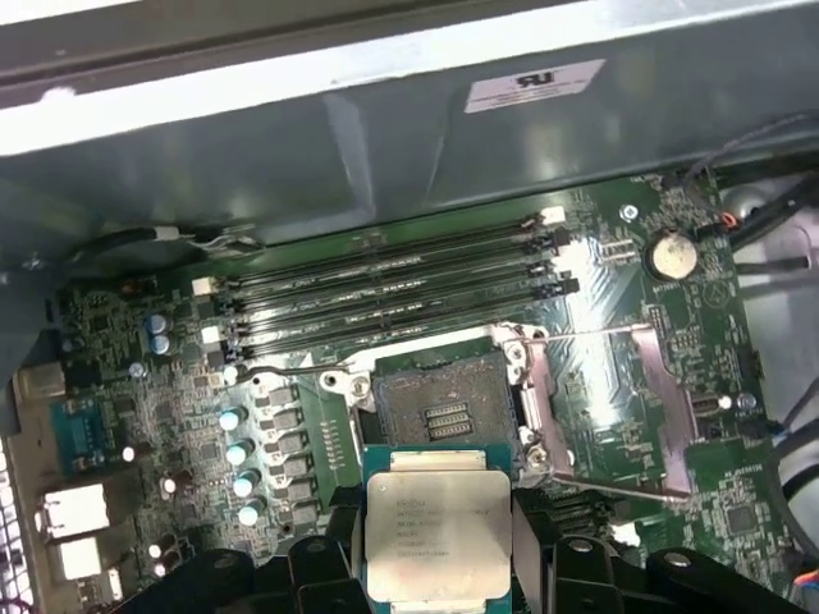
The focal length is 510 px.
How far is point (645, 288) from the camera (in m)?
0.23
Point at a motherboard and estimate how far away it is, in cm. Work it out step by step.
Location: (567, 326)
Endpoints: (139, 479), (760, 375)
Size in pixels = √((760 − 139)² + (479 − 375)²) = 630 px
Real size ≈ 28.2 cm
Depth = focal length × real size / size in pixels = 510 × 28.2 / 630 = 22.8 cm
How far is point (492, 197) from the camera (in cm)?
22.1
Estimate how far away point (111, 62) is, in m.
0.08
